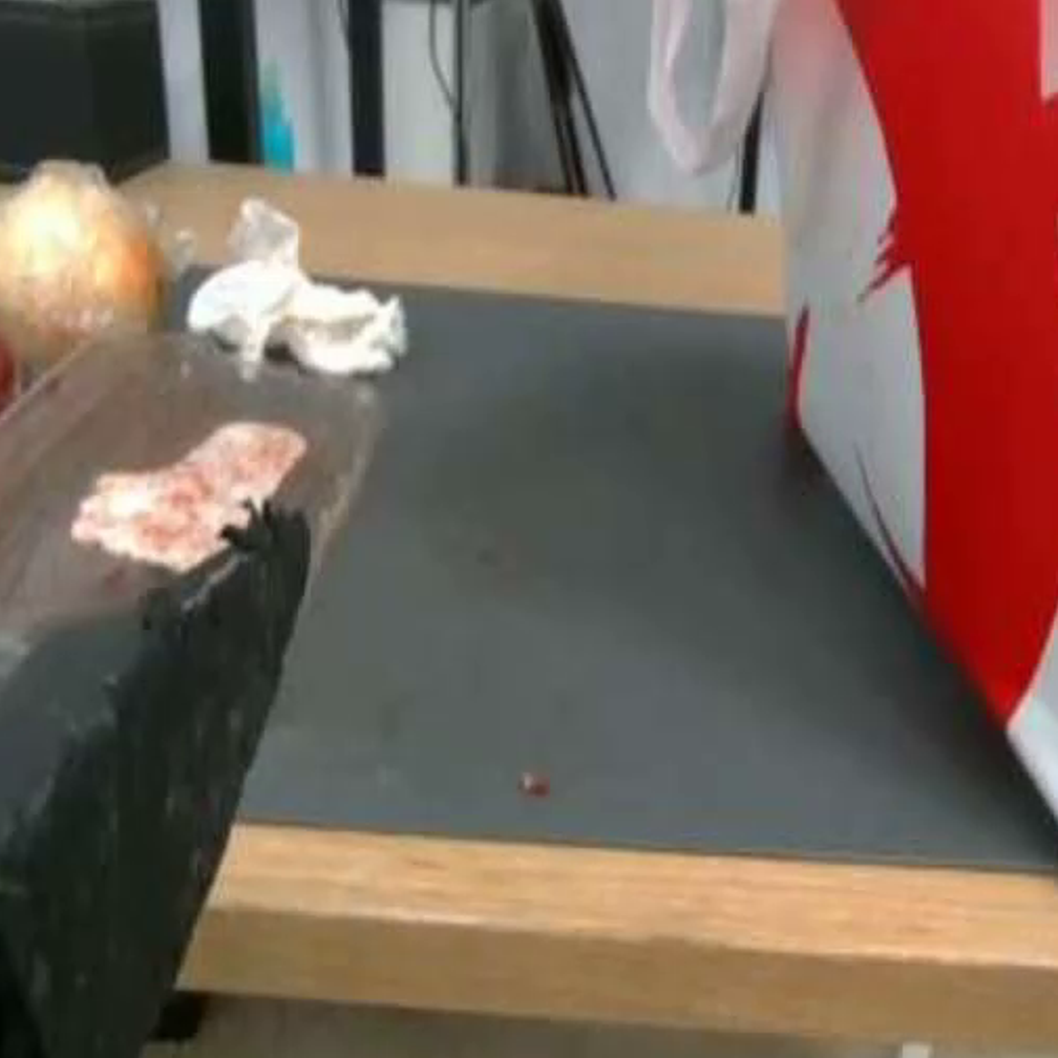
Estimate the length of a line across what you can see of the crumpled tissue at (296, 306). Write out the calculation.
Actual size ~ 9.5 cm
Endpoints: (225, 265), (396, 363)
Size in pixels = sqrt((396 - 225)**2 + (363 - 265)**2) = 197 px
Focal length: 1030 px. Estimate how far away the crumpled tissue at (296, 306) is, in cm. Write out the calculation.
Depth = focal length * actual size / size in pixels = 1030 * 9.5 / 197 = 49.7 cm
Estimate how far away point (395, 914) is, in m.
0.259
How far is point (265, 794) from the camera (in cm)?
28.2
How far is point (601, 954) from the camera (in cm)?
26.0
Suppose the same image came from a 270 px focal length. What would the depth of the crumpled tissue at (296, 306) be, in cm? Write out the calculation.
Depth = focal length * actual size / size in pixels = 270 * 9.5 / 197 = 13.0 cm
